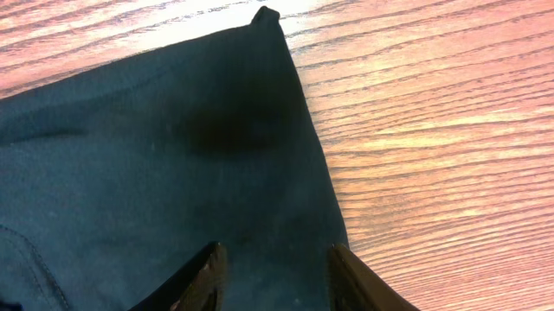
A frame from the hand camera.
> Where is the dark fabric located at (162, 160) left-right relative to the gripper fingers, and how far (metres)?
Left: 0.068 m
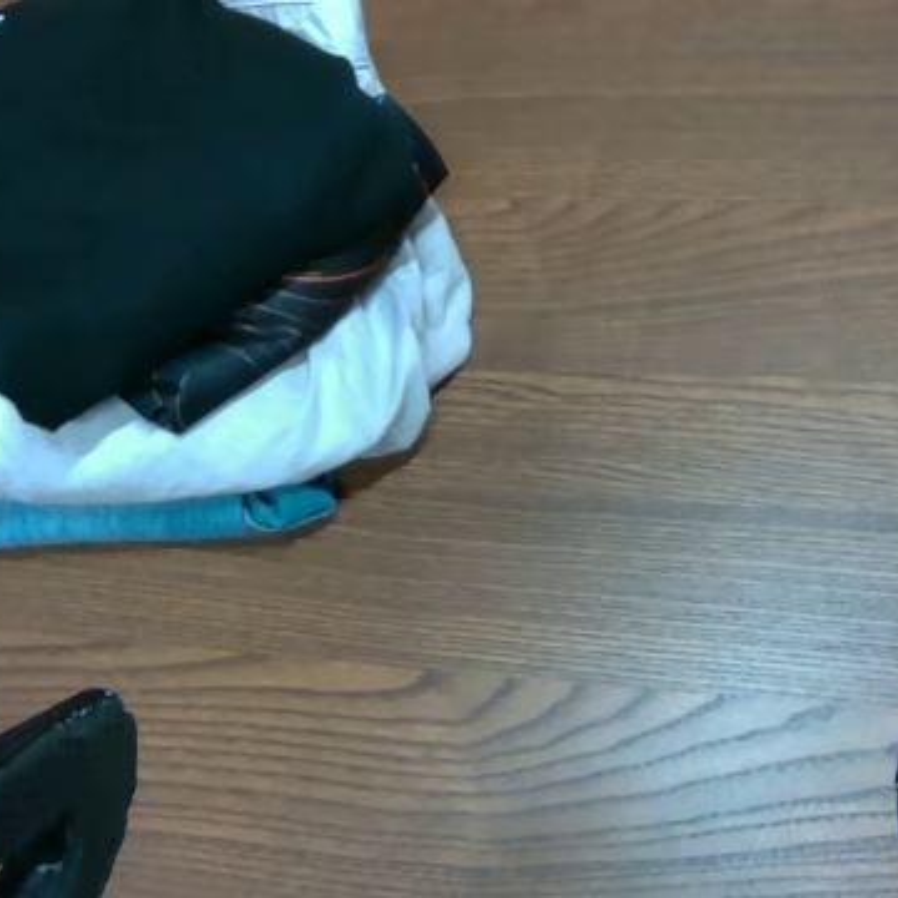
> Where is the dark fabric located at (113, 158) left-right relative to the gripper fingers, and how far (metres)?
Left: 0.178 m
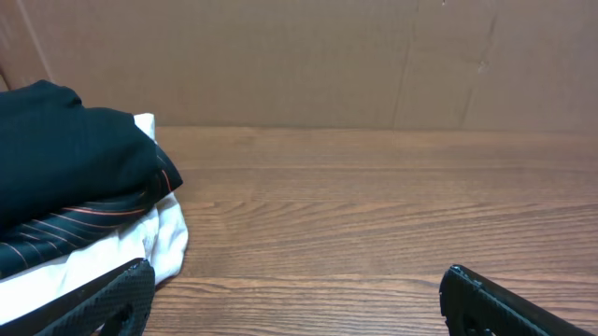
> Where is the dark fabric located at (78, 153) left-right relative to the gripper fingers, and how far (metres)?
Left: 0.177 m
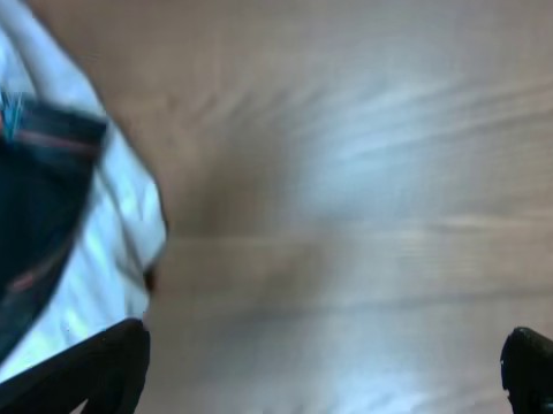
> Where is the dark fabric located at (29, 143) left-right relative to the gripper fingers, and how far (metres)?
Left: 0.169 m
